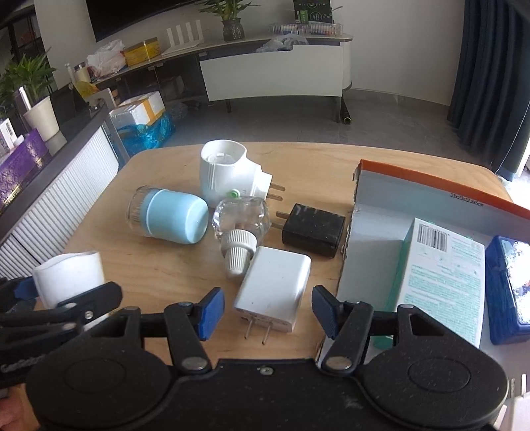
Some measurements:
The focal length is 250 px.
To place the box near 146,50 at the black plug adapter, the robot would have to move it horizontally to the right in the image.
Vertical direction in the photo, the black plug adapter to the box near 146,50: up.
Pushing the black plug adapter to the box near 146,50 moves it, in depth from the camera, farther
